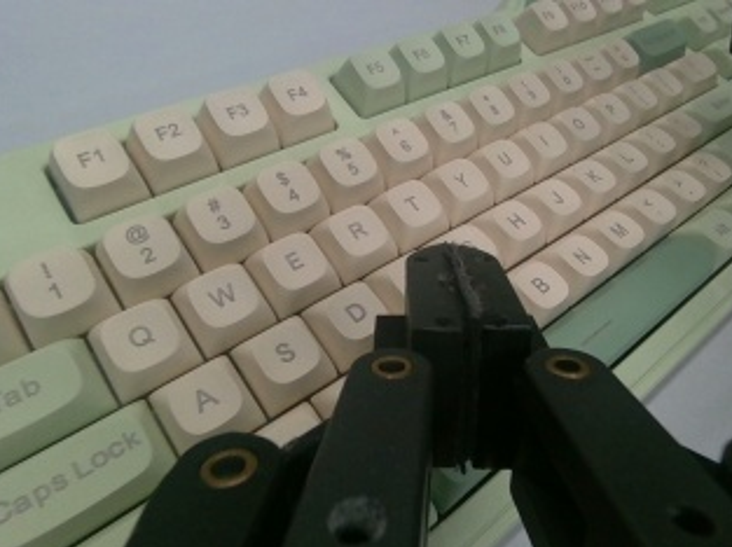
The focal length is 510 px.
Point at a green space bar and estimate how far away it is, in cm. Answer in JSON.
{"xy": [611, 321], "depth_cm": 13.6}
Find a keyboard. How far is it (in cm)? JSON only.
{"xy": [162, 253], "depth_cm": 11.3}
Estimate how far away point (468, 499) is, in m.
0.107
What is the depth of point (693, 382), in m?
0.165
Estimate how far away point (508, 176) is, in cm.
15.4
